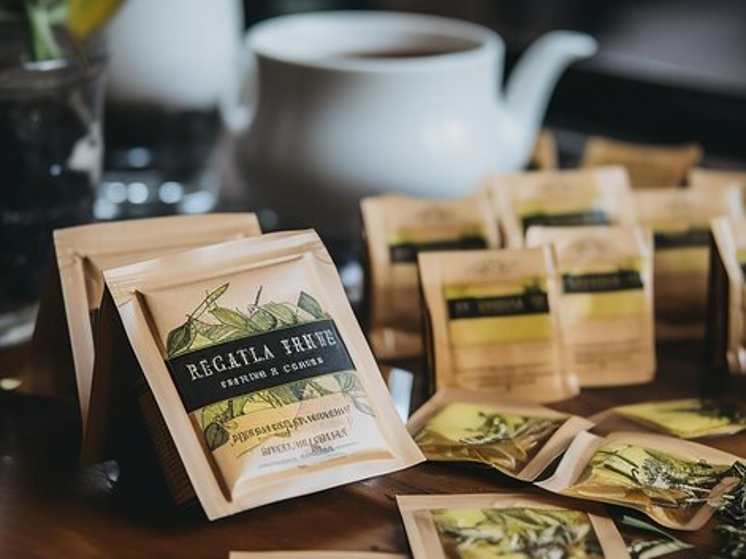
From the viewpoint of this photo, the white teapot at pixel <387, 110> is 94 centimeters away.
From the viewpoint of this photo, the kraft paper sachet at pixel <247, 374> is 75 centimeters away.
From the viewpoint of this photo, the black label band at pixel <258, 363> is 75 centimeters away.
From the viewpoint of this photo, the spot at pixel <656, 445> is 77 centimeters away.
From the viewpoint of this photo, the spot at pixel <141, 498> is 74 centimeters away.
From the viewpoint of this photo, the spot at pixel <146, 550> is 71 centimeters away.
